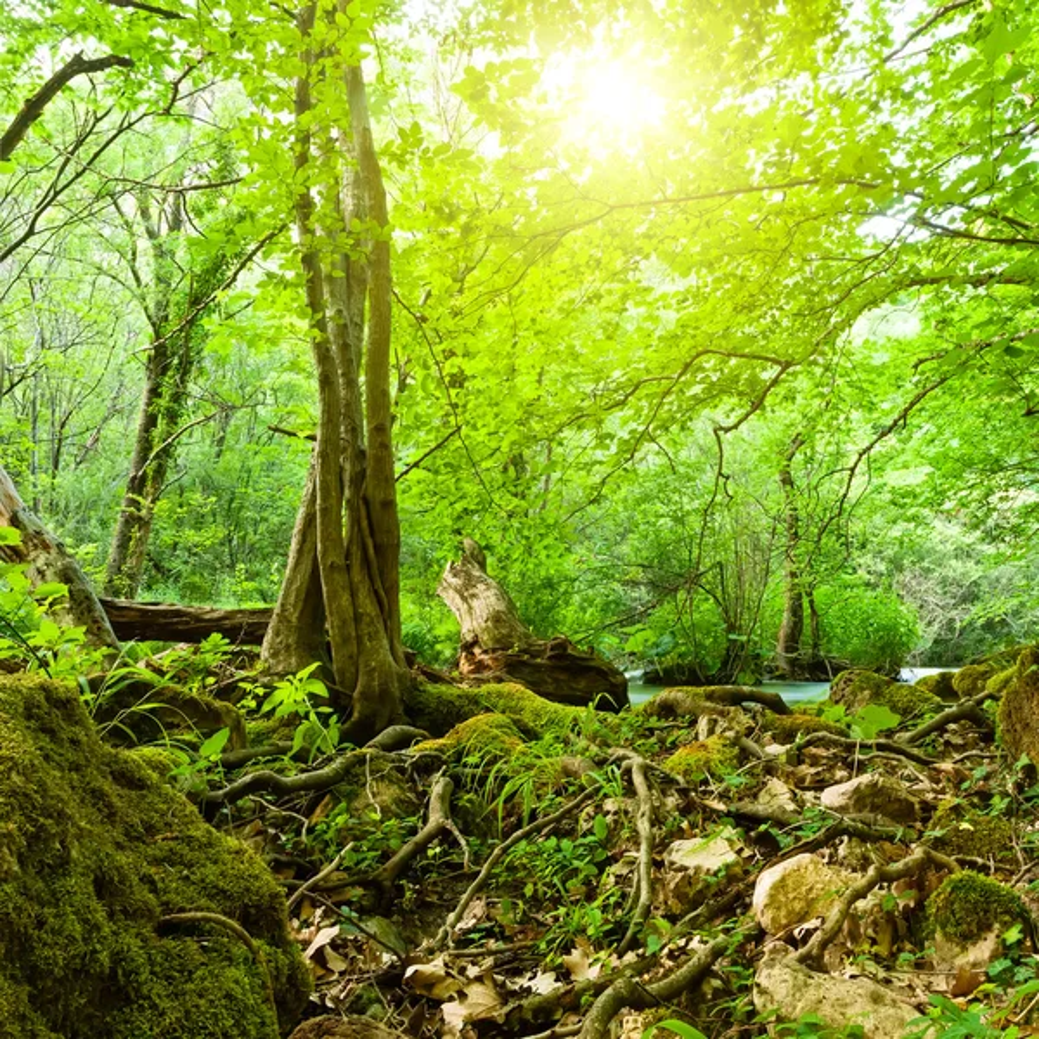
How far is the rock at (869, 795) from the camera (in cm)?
235.5
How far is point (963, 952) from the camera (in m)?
1.60
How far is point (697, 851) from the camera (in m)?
2.24
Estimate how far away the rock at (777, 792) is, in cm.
262.5
